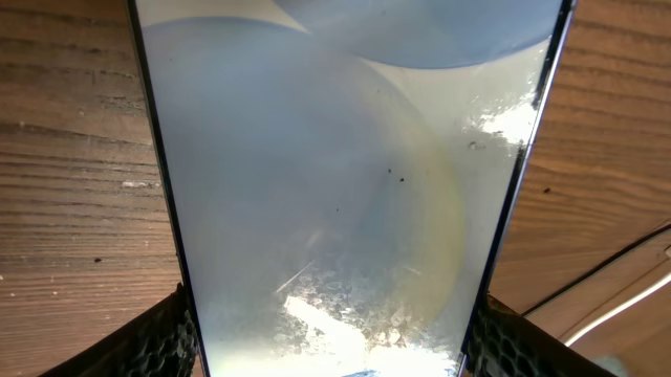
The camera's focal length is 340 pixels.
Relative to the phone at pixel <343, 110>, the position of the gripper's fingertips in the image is lower.
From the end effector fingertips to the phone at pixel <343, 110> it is 0.057 metres.
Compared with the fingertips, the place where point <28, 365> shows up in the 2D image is lower.
